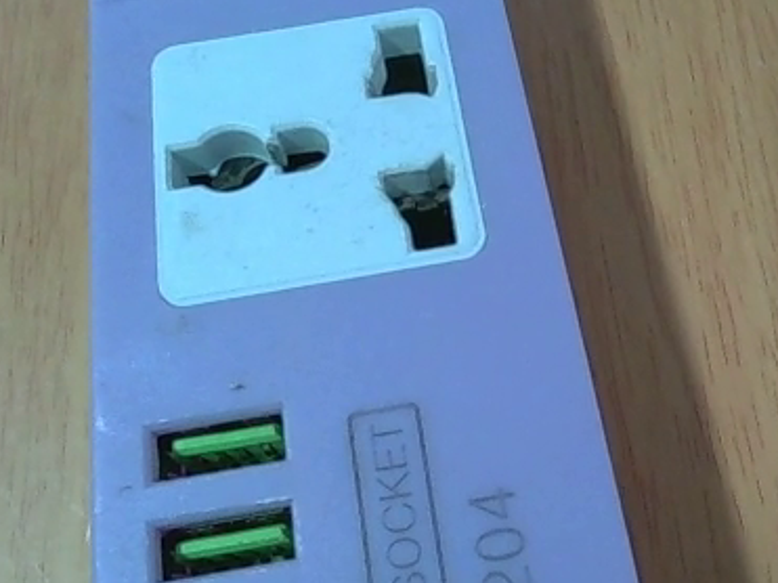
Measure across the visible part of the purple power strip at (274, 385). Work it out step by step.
Physical span ≈ 4.8 cm
Edge pixels: (95, 385), (590, 385)
Span in the image = 590 − 95 = 495 px
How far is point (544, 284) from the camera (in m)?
0.083
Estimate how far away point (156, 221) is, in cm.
8.6
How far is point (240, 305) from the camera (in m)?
0.083
